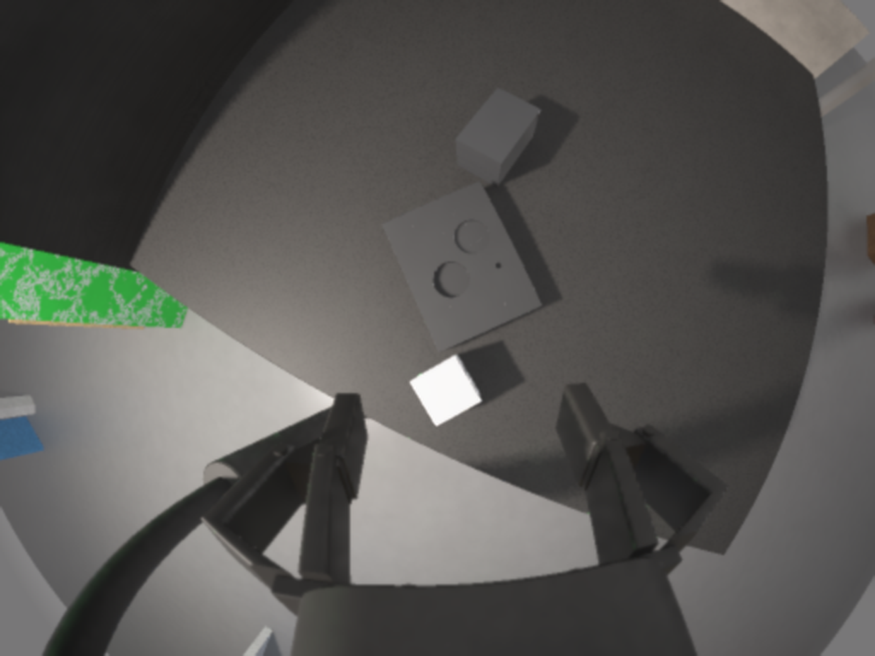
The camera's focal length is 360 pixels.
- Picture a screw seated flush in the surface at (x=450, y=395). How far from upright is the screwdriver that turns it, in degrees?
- 0°
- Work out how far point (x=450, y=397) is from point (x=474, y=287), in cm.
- 12.5 cm
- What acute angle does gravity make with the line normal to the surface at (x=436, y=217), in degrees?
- 0°
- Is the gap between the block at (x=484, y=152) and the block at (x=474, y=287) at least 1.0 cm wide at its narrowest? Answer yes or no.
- yes
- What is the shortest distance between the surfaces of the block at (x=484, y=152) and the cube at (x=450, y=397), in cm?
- 21.9 cm
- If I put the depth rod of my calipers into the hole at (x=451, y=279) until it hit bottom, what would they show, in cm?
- 0.8 cm
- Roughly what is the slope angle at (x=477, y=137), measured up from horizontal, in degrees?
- 1°
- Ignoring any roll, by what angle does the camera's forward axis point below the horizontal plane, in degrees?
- 85°
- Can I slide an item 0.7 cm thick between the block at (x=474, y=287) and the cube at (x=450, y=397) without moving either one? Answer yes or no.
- yes
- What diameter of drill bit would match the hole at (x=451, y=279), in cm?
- 4.2 cm
